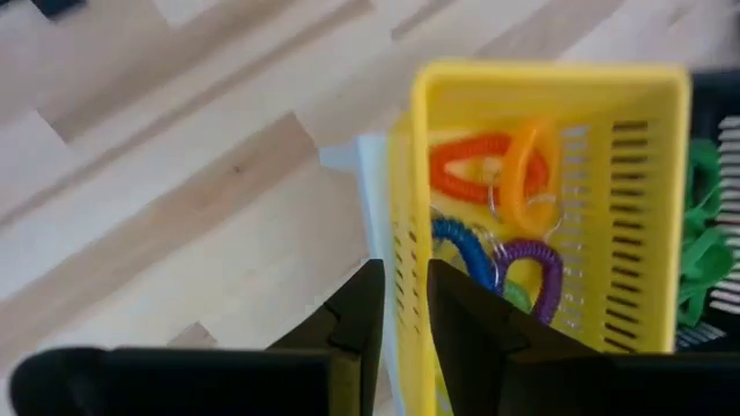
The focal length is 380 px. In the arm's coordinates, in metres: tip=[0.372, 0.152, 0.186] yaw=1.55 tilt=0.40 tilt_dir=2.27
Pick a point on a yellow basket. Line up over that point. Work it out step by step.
Yellow basket: at (643, 111)
Going straight down, the gripper lands at: (308, 208)
Offset right in the image ≈ 0.116 m
Offset up in the image ≈ 0.055 m
Image right, in the arm's axes = (cos(yaw), sin(yaw)) = (cos(1.55), sin(1.55)) = (0.021, 1.000)
Image up, in the arm's axes = (-sin(yaw), cos(yaw)) = (-1.000, 0.021)
Move = offset right × image right + offset up × image up = 0.116 × (0.021, 1.000) + 0.055 × (-1.000, 0.021) = (-0.053, 0.117) m
Target = tip + move = (0.372, 0.152) + (-0.053, 0.117) = (0.319, 0.269) m
Distance to move = √((-0.053)² + 0.117²) = 0.128 m
Lined up already (within 0.02 m)? 0.128 ≥ 0.02, so no
